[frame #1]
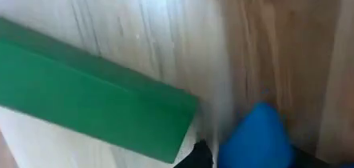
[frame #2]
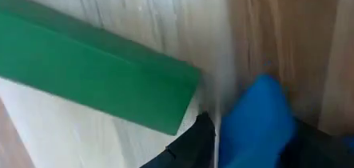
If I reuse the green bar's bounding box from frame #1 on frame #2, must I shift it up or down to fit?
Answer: Up
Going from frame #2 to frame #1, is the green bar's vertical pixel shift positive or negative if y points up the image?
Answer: Negative
